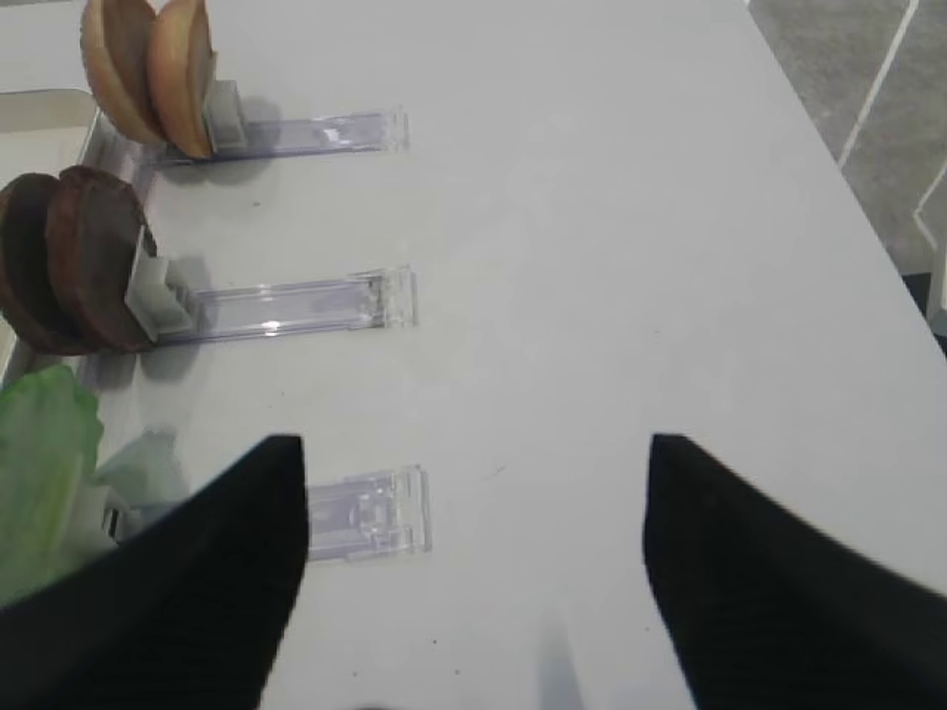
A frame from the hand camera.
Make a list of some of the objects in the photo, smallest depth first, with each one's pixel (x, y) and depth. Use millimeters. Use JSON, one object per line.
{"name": "green toy lettuce", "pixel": [51, 428], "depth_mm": 280}
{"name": "clear plastic rail", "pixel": [381, 514], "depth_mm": 332}
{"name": "toy burger bun", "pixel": [114, 36], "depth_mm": 400}
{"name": "clear plastic rail", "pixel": [381, 298], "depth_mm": 406}
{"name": "toy burger bun", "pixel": [179, 52], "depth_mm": 416}
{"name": "clear plastic rail", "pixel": [234, 138], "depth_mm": 468}
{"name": "white tray", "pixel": [49, 132], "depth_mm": 495}

